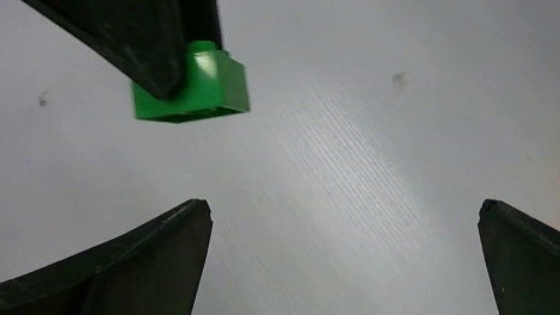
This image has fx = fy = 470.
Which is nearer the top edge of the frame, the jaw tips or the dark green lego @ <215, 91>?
the dark green lego @ <215, 91>
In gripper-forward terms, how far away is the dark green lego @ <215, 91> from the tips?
3 centimeters
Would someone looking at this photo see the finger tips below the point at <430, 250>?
no
